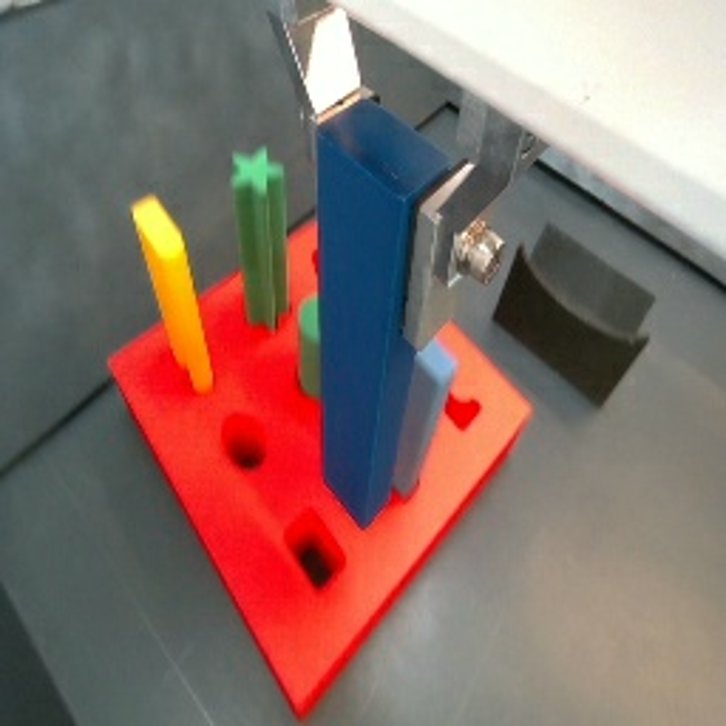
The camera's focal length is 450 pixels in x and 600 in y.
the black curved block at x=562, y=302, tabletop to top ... 6 cm
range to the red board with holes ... 35 cm
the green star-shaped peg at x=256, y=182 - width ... 3 cm
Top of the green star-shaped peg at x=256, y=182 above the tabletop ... 15 cm
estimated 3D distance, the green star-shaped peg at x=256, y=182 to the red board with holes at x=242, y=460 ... 16 cm
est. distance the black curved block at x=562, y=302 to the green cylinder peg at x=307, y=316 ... 24 cm
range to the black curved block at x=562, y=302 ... 39 cm
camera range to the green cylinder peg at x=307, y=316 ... 30 cm
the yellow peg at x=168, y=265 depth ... 25 cm
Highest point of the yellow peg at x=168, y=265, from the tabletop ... 15 cm
